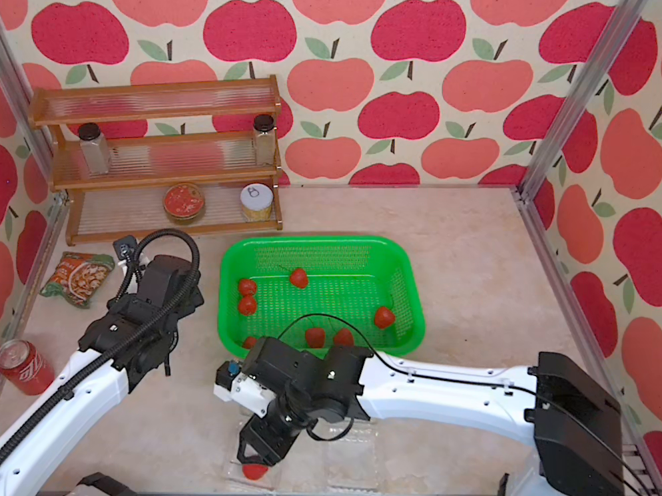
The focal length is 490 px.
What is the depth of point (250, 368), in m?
0.618
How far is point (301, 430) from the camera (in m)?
0.657
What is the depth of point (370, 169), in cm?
123.7
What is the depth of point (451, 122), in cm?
113.2
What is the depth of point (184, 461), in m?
0.828
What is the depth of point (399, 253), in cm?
99.7
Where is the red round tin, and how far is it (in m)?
(182, 204), 1.140 m
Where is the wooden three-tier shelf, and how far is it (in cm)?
(164, 158), 118.4 cm
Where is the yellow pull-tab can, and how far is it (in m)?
(257, 200), 1.125 m
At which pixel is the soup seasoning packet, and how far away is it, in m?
(78, 277), 1.042 m
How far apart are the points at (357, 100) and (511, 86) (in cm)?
33.1
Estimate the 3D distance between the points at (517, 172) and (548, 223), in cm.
14.8
